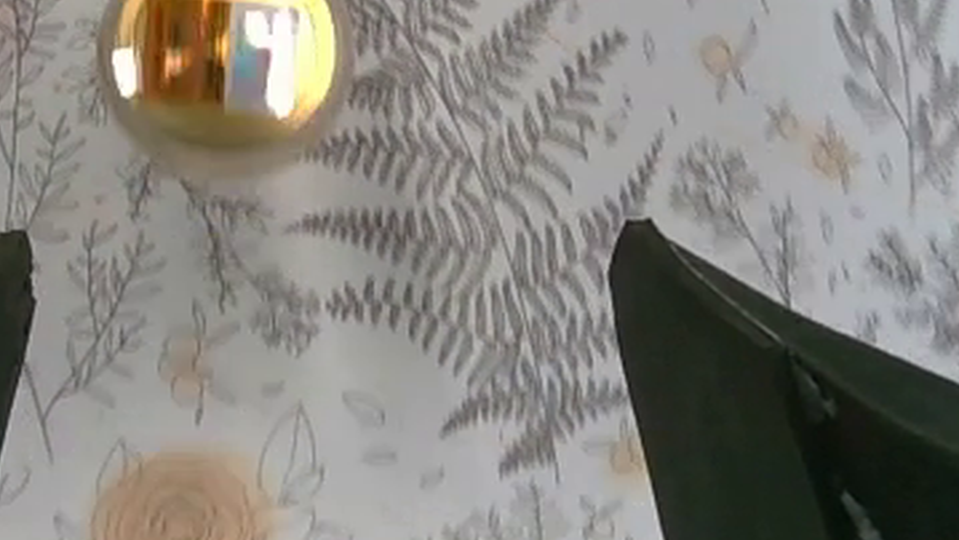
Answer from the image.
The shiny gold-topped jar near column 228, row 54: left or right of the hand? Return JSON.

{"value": "left"}

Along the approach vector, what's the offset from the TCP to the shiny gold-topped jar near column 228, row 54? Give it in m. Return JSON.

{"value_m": 0.037}

